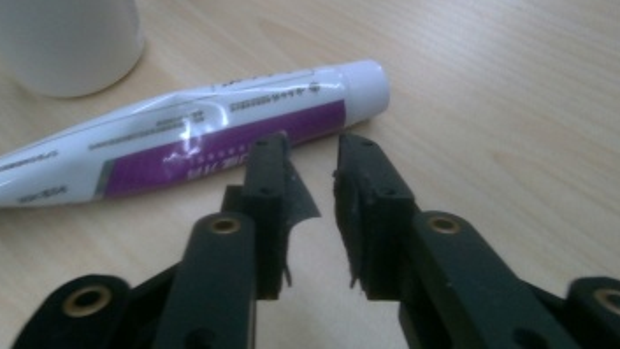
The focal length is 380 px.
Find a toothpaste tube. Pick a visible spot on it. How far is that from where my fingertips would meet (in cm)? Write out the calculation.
Where the fingertips would meet: pixel (305, 160), depth: about 11.2 cm
Toothpaste tube: pixel (176, 137), depth: about 15.4 cm
Ahead = object depth - fingertip depth = 15.4 - 11.2 = 4.2 cm
Right of the fingertips: about -4.9 cm
Down from the fingertips: about -0.7 cm
Straight-line distance = sqrt(ahead^2 + right^2 + down^2) = sqrt(4.2^2 + (-4.9)^2 + (-0.7)^2) = 6.5 cm
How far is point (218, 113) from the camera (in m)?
0.157
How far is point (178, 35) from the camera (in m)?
0.221
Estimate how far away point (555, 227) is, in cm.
16.1
